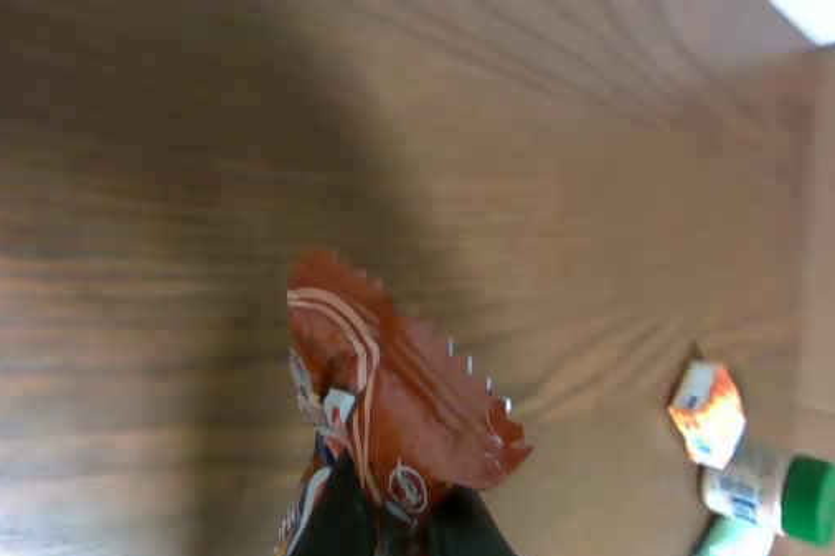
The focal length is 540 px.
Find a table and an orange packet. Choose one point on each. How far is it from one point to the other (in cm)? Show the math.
Table: pixel (65, 248), depth ≈ 16.3 cm
Orange packet: pixel (707, 414), depth ≈ 41.1 cm
Gap in the image plane ≈ 36.2 cm
Depth gap = 41.1 − 16.3 = 24.8 cm
Straight-line distance = √(gap in the image plane² + depth gap²) = √(36.2² + 24.8²) = 43.9 cm
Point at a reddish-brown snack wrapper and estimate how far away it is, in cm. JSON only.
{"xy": [393, 388], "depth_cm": 8.3}
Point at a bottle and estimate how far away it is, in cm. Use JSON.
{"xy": [776, 499], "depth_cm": 42.1}
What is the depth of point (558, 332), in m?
0.328
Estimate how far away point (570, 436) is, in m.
0.340
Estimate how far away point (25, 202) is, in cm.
15.6
